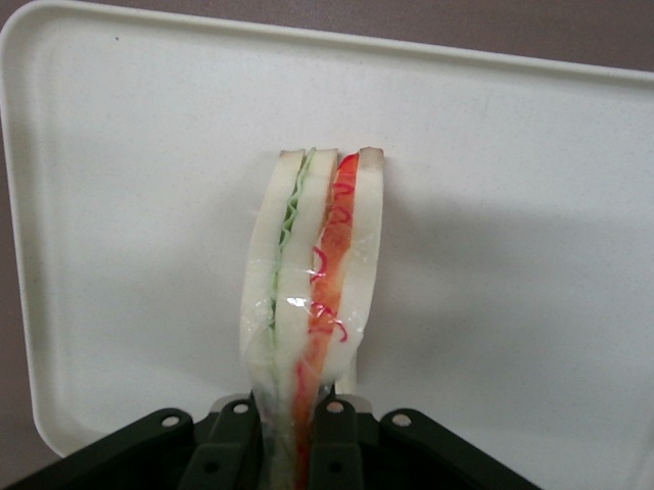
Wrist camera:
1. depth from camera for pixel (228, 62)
approximately 18.9 centimeters
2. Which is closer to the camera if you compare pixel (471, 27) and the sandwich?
the sandwich
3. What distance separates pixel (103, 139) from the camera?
approximately 20.5 centimeters
